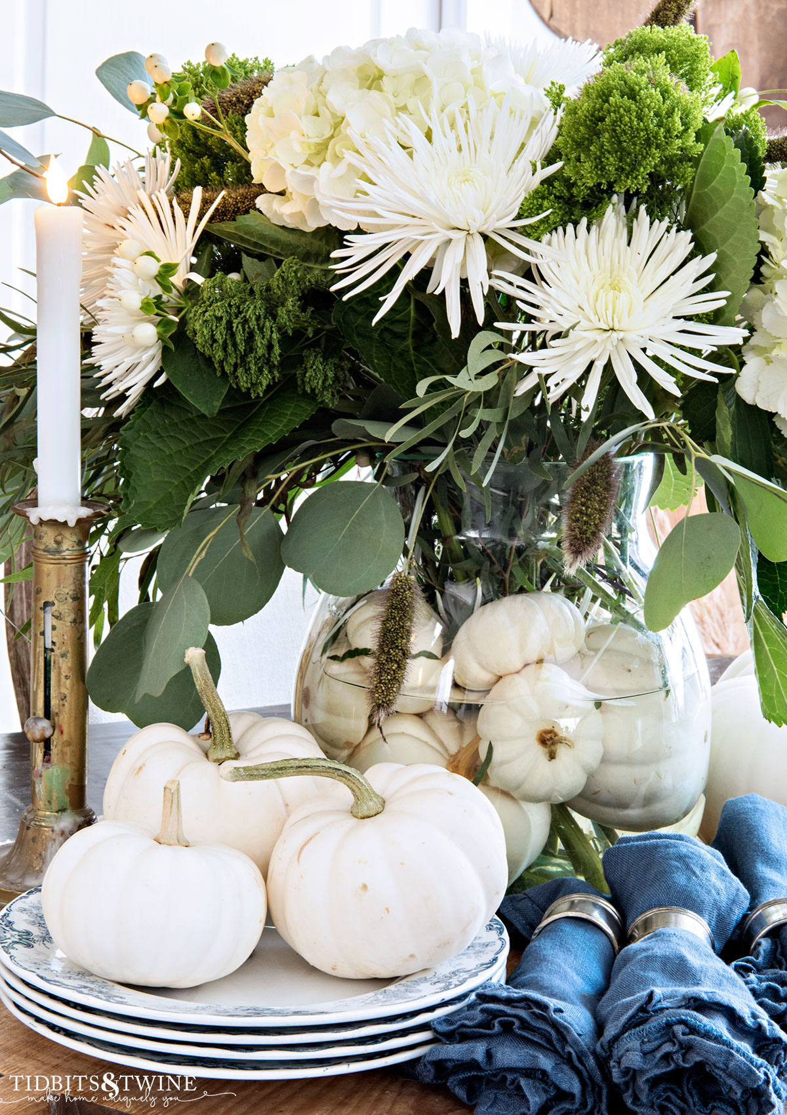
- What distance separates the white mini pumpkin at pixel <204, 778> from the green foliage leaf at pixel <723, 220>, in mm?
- About 356 mm.
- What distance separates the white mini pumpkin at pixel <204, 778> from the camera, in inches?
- About 29.1 in.
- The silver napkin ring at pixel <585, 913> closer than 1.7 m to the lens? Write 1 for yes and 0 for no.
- 1
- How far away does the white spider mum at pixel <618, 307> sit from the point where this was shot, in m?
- About 0.740 m.
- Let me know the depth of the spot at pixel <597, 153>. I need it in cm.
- About 73.3 cm.
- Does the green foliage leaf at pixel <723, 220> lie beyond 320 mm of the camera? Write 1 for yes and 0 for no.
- 1
